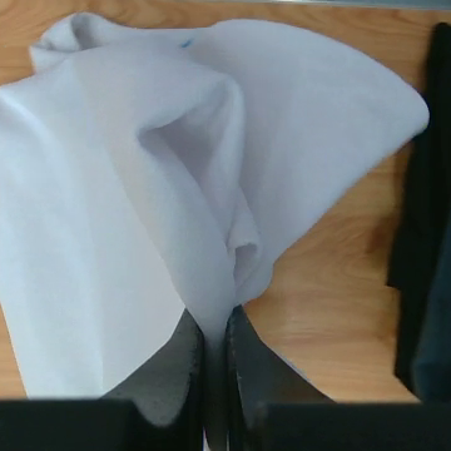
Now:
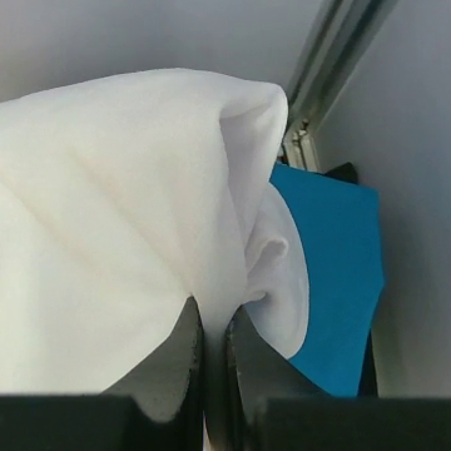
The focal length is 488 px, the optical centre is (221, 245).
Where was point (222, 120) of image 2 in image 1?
moved
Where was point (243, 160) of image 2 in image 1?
moved
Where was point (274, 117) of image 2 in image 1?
moved
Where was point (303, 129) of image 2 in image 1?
out of view
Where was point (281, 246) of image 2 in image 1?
moved
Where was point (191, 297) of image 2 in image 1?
moved
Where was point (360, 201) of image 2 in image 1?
out of view
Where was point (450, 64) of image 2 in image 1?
out of view
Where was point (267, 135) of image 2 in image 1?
moved
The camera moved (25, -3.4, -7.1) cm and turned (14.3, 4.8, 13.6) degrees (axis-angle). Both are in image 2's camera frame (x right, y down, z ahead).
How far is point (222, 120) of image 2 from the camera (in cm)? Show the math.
Match in image 1: it moved, so can't triangulate
Depth: about 13.7 cm
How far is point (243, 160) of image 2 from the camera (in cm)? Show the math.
Match in image 1: it moved, so can't triangulate
Depth: about 14.0 cm
